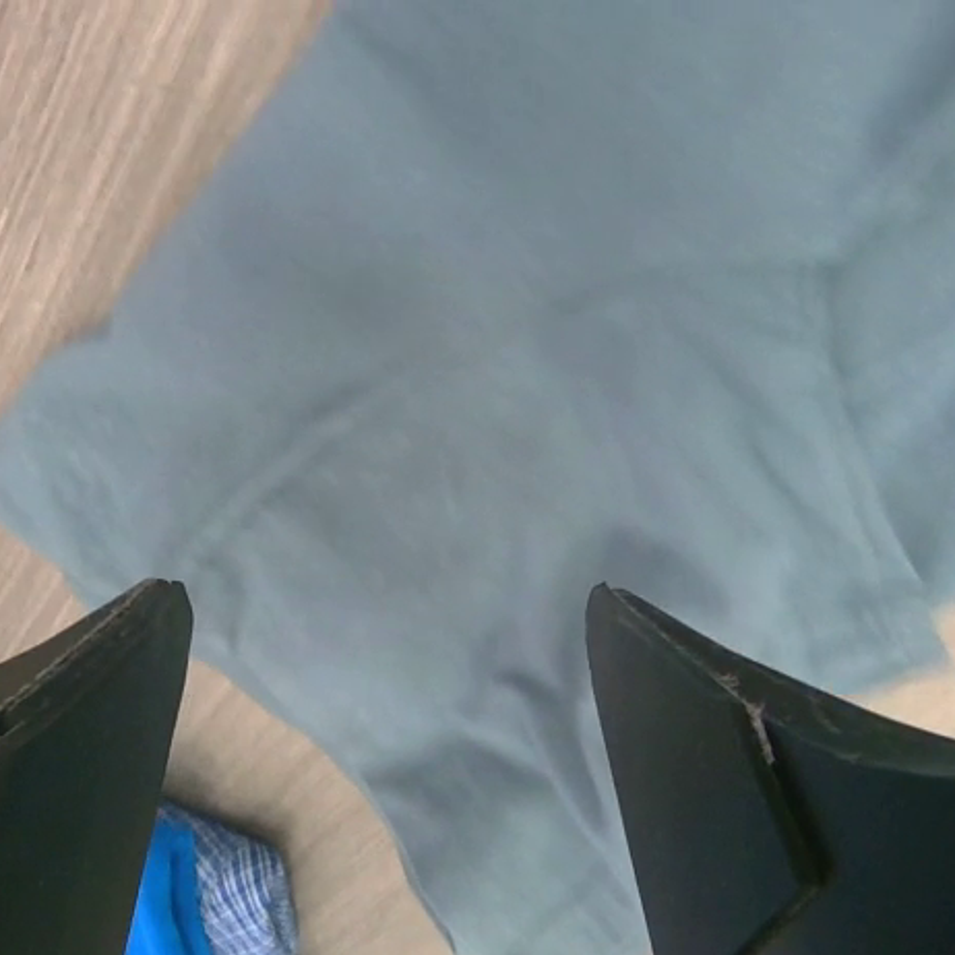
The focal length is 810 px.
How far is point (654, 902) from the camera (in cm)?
11.1
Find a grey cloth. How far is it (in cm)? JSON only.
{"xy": [662, 300], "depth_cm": 20.2}
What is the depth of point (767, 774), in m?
0.08
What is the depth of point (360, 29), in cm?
19.5
